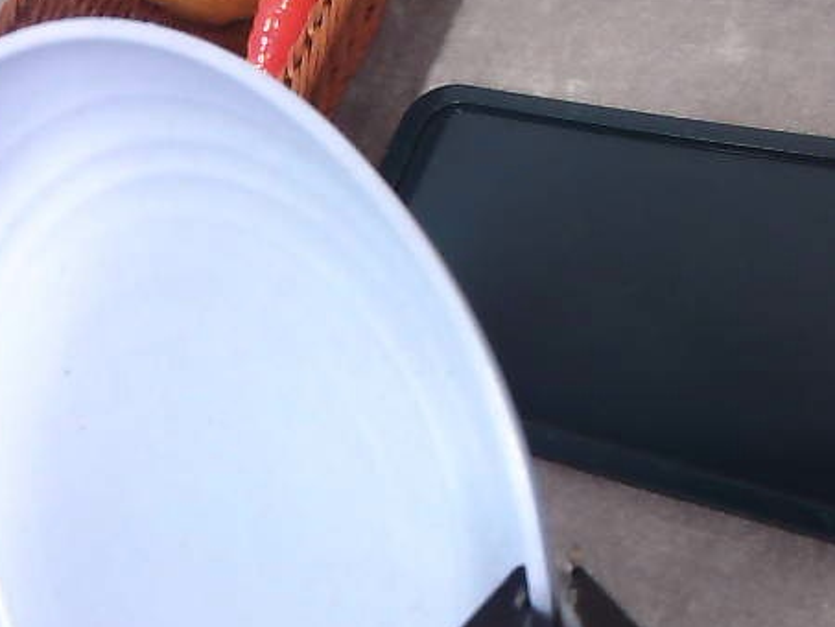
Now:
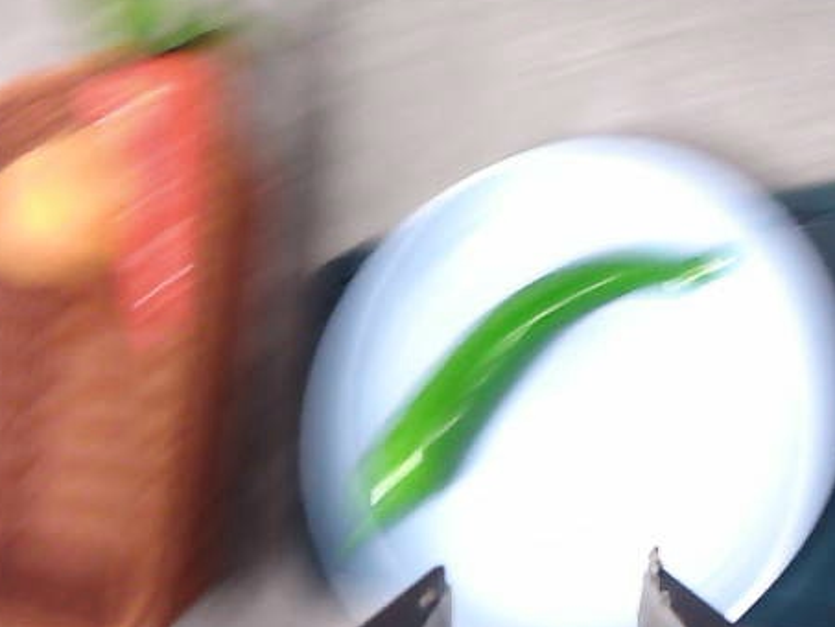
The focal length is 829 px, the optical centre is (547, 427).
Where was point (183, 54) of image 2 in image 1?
out of view
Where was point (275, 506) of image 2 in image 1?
hidden
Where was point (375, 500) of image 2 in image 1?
hidden
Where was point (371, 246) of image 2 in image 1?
[471, 90]
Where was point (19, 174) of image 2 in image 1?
out of view
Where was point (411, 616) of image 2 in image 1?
on the gripper
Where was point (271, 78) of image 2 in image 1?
out of view
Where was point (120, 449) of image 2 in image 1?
hidden
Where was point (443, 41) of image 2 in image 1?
out of view
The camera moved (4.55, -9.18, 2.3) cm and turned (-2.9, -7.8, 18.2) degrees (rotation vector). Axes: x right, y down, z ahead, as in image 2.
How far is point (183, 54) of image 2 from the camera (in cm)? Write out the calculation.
Match in image 1: out of view, so can't triangulate
Estimated depth ~ 34.4 cm
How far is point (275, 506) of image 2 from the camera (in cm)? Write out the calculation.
Match in image 1: hidden, so can't triangulate
Estimated depth ~ 39.0 cm
